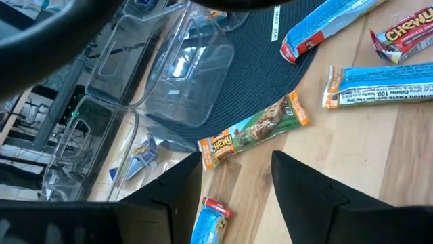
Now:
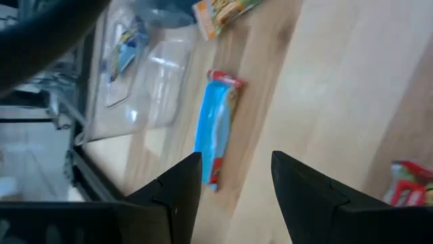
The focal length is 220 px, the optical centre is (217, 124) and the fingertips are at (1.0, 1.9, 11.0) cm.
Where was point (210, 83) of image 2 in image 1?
[204, 209]
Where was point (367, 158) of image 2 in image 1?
out of view
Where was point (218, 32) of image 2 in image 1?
[215, 165]
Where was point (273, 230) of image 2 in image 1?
out of view
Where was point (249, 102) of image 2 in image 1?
[238, 231]
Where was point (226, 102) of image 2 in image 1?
[216, 230]
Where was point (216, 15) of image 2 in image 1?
[214, 152]
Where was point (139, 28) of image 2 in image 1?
[149, 148]
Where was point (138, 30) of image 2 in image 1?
[148, 150]
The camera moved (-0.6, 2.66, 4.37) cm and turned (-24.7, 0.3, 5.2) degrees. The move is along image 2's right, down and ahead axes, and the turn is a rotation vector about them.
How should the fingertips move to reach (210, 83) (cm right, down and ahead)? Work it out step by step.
In image 1: (204, 209)
Lens distortion: small
Corrected for the turn = (204, 209) rotated by (24.7, -0.3, -5.2) degrees = (207, 111)
Shift in y = 111 − 83 = 28 px
Pixels from centre = 111 − 124 = -13 px
Depth = (focal length × move down − pixels from centre × move ahead) ÷ shift = (220 × 2.66 − (-13) × 4.37) ÷ 28 = (585.2 − (-56.81)) ÷ 28 = 642.01 ÷ 28 = 22.9 cm
Right of the camera = (x − centre x) × depth ÷ focal length = (210 − 217) × 22.9 ÷ 220 = -0.7 cm
Down from the camera = (y − centre y) × depth ÷ focal length = (83 − 124) × 22.9 ÷ 220 = -4.3 cm
From the fingertips = (right, down, depth) − fingertips = (-0.7, -4.3, 22.9) − (1.0, 1.9, 11.0) = (-1.7, -6.2, 11.9) cm
Is that point where the fingertips would close? no
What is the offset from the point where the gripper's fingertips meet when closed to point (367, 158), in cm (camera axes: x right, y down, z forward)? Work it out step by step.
In image 1: out of view, so can't triangulate
Estimated depth ≈ 15.3 cm
Right of the camera = (x − centre x) × depth ÷ focal length = (367 − 217) × 15.3 ÷ 220 = 10.4 cm
Down from the camera = (y − centre y) × depth ÷ focal length = (158 − 124) × 15.3 ÷ 220 = 2.4 cm
From the fingertips = (right, down, depth) − fingertips = (10.4, 2.4, 15.3) − (1.0, 1.9, 11.0) = (9.4, 0.5, 4.3) cm
Is that point where the fingertips would close? no
